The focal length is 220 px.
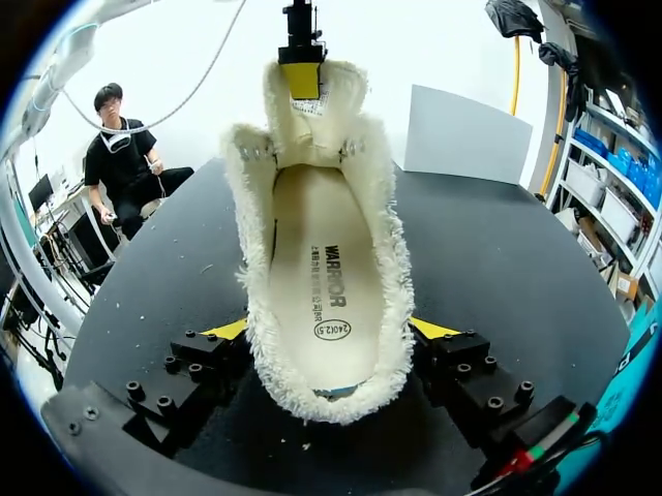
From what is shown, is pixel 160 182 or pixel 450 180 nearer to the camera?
pixel 450 180

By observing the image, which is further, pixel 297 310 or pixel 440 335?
pixel 297 310

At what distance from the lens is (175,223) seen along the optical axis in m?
0.21

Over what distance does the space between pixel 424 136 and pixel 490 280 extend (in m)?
0.24

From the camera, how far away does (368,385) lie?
6.8 centimetres

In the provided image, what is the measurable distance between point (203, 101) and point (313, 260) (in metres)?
1.69

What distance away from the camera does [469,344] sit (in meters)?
0.07

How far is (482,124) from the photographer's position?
25.7 cm

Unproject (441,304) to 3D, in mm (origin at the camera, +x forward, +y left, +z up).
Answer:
(134, -75, -41)

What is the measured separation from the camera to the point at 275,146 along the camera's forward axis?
0.15m

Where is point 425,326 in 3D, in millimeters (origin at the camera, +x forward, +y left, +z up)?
(93, -45, -39)

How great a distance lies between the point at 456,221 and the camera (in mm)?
210

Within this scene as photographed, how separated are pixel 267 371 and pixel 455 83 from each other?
1.61 metres

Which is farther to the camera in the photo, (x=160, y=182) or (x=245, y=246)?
(x=160, y=182)

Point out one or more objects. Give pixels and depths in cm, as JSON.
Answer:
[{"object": "printed insole", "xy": [326, 280], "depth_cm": 12.0}, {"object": "shoe", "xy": [322, 259], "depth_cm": 12.9}]

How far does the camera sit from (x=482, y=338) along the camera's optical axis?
6.7cm

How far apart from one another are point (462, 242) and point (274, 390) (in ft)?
0.65

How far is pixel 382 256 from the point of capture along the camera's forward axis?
0.10m
